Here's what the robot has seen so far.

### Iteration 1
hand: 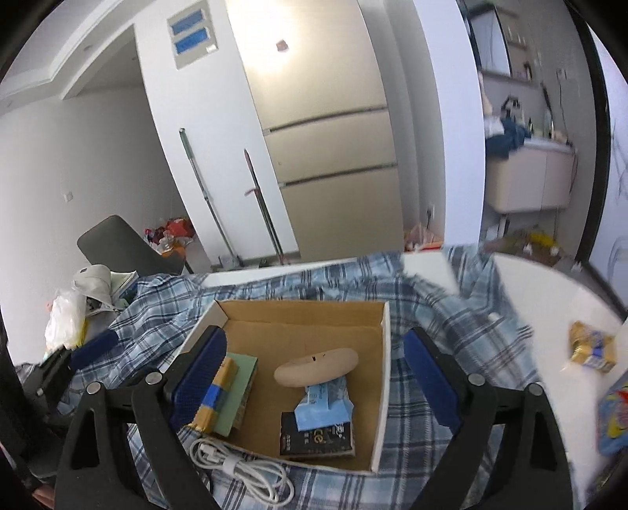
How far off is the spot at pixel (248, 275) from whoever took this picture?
Around 0.45 meters.

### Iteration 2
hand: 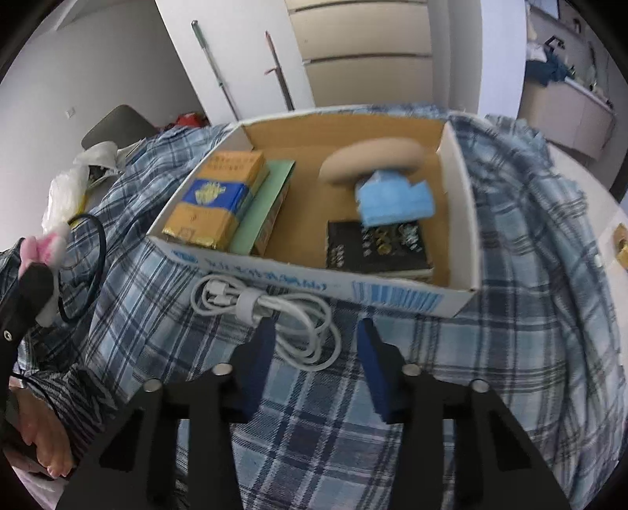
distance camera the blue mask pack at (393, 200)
Around 0.12 meters.
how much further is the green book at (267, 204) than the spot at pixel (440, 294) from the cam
Around 0.07 meters.
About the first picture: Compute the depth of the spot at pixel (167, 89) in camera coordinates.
Around 1.13 meters.
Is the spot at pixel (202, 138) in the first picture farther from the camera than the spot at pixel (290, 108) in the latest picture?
Yep.
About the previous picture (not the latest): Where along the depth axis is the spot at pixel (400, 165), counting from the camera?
Around 1.41 meters.
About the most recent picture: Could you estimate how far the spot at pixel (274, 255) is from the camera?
Around 0.18 meters.
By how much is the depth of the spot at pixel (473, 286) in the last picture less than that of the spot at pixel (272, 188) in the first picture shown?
1.45 meters.
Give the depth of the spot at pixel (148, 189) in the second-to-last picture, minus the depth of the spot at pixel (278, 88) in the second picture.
1.23 meters.
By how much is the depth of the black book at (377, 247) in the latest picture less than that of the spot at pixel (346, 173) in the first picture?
0.82 meters.
